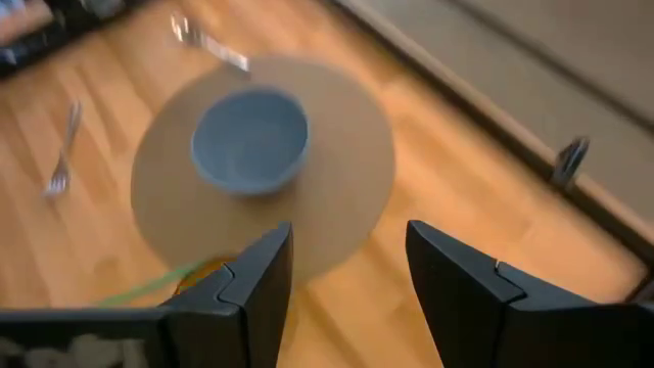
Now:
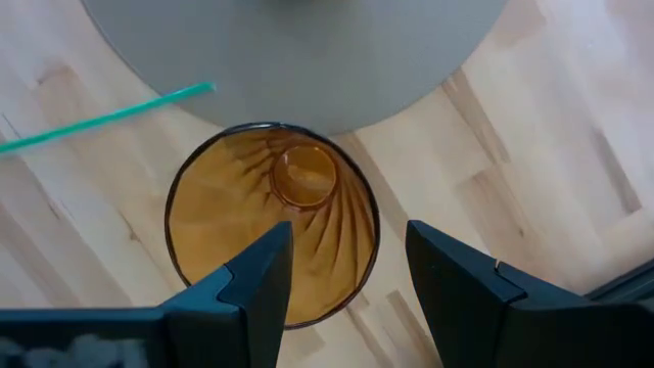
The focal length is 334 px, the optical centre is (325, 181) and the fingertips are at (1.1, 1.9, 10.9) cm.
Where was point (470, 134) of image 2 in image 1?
[388, 279]
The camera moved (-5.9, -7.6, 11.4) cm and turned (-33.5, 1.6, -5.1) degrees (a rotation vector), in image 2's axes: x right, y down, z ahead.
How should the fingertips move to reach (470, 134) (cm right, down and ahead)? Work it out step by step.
Same point in image 1: (388, 279)
Lens distortion: small
Corrected for the turn = (388, 279) rotated by (33.5, -1.6, 5.1) degrees = (378, 83)
Parallax in x = 378 - 470 = -92 px
Pixels from centre = 378 - 325 = 53 px
Depth = (focal length · move right - pixels from centre · move ahead) / parallax = (334 · (-5.9) - 53 · 11.4) / (-92) = (-1970.6 - 604.2) / (-92) = -2574.8 / (-92) = 28.0 cm
Right of the camera = (x - centre x) · depth / focal length = (470 - 325) · 28.0 / 334 = 12.2 cm
Down from the camera = (y - centre y) · depth / focal length = (134 - 181) · 28.0 / 334 = -3.9 cm
From the fingertips = (right, down, depth) - fingertips = (12.2, -3.9, 28.0) - (1.1, 1.9, 10.9) = (11.1, -5.8, 17.1) cm
Would closing now pinch that exact spot? no
